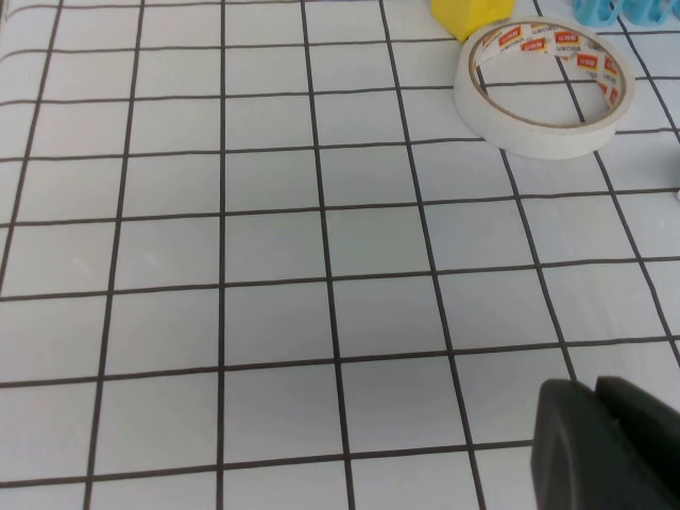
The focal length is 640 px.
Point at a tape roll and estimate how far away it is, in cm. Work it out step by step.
Position in the image: (525, 137)
Edges: (457, 71), (629, 105)
Apparent size = sqrt((629 - 457)**2 + (105 - 71)**2) = 175 px
Real size ~ 9.2 cm
Distance = focal length * real size / apparent size = 640 * 9.2 / 175 = 33.6 cm
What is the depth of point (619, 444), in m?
0.09
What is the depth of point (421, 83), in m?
0.38
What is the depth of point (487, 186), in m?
0.33
